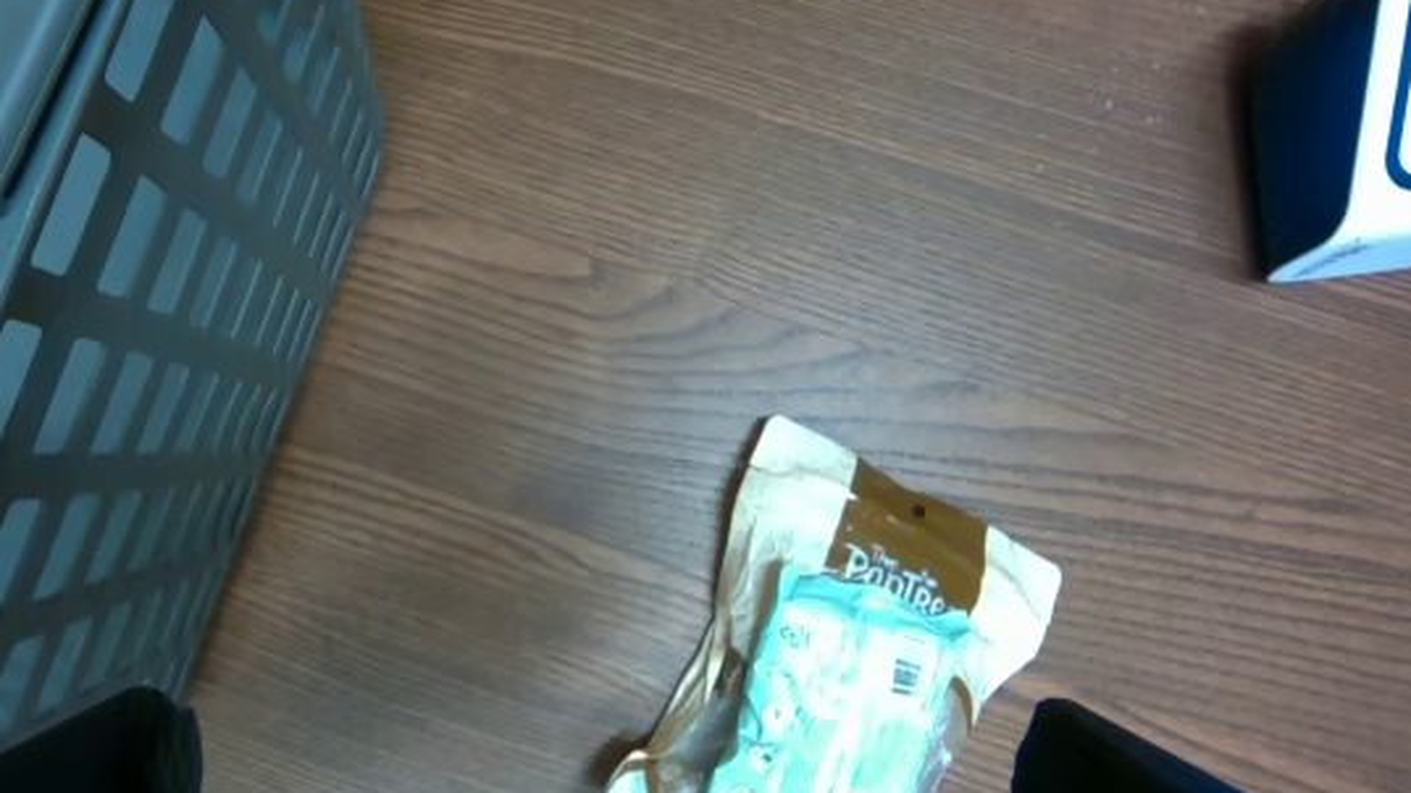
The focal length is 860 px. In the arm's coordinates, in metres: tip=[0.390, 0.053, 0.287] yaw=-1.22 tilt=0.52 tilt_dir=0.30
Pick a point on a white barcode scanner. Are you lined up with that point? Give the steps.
White barcode scanner: pixel (1338, 98)
Going straight down, the gripper lands at: (570, 555)
Gap right in the picture ≈ 0.309 m
Gap up in the picture ≈ 0.189 m
Picture right, in the arm's axes = (cos(yaw), sin(yaw)) = (cos(-1.22), sin(-1.22)) = (0.344, -0.939)
Picture up, in the arm's axes = (-sin(yaw), cos(yaw)) = (0.939, 0.344)
Move = gap right · picture right + gap up · picture up = 0.309 · (0.344, -0.939) + 0.189 · (0.939, 0.344) = (0.284, -0.225) m
New position = tip + move = (0.390, 0.053) + (0.284, -0.225) = (0.674, -0.172) m
Distance to move = √(0.284² + (-0.225)²) = 0.362 m
Lined up (within 0.02 m)? 0.362 ≥ 0.02, so no
